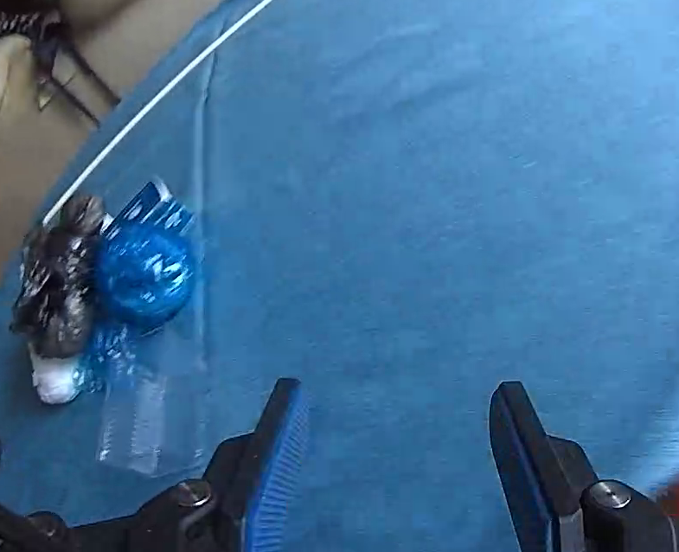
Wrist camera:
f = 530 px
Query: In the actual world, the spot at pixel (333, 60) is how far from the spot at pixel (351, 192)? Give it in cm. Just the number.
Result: 19.4
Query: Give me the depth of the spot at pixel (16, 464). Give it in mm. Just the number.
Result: 391
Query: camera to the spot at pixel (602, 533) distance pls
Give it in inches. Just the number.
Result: 2.7
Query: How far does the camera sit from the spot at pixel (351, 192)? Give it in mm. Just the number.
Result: 341
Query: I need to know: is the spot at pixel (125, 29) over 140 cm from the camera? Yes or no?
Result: no
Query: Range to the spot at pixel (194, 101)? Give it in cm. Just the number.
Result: 59.7
